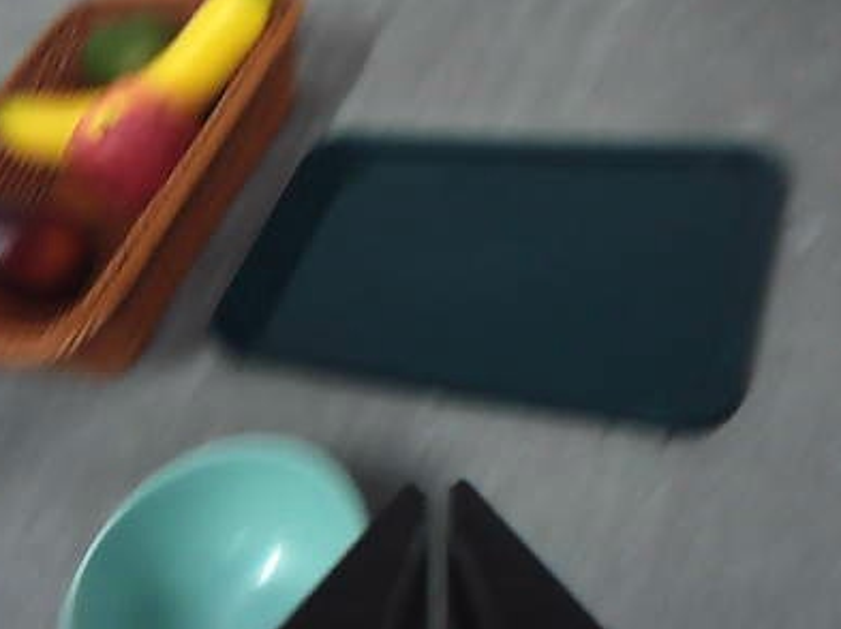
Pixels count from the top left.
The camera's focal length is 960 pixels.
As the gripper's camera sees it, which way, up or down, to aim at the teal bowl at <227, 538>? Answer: down
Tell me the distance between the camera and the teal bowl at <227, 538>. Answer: around 0.410 m
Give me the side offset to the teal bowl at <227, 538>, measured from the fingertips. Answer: left: 0.087 m
